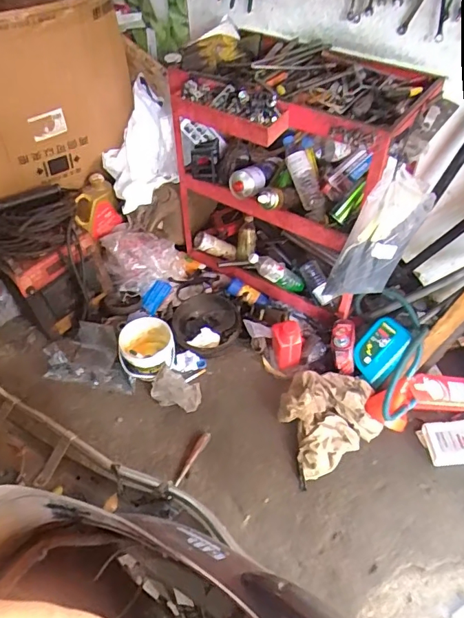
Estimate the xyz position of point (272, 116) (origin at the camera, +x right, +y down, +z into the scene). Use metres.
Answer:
(0.097, -0.455, 1.120)

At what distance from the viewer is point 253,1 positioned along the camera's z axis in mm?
1328

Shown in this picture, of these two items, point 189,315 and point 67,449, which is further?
point 189,315

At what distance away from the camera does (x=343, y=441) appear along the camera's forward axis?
1.36 metres

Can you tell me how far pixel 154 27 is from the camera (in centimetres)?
153.8

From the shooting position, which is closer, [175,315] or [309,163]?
[309,163]

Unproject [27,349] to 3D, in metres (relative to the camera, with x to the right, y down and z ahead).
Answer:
(-0.701, 0.140, 1.619)

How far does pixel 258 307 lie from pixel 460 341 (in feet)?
2.21

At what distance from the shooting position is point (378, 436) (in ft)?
4.55

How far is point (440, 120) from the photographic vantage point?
1179mm

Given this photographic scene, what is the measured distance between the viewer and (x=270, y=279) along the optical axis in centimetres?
157.3

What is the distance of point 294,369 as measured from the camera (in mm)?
1532

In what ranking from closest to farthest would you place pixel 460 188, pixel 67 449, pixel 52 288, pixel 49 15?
pixel 67 449 < pixel 49 15 < pixel 460 188 < pixel 52 288

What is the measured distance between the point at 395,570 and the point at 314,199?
0.99 metres

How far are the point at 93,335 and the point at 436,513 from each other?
1.16 meters

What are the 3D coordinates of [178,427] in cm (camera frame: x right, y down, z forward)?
(-16.1, 35.6, 142.6)

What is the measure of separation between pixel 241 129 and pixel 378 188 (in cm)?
36.0

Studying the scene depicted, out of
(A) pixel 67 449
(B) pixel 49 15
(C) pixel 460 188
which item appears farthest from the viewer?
(C) pixel 460 188

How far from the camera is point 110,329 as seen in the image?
5.090ft

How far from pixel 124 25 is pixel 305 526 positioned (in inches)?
62.58

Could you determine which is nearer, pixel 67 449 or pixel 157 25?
pixel 67 449

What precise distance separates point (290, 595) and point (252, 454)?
0.85 meters

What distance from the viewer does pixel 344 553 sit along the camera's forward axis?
120.0 centimetres
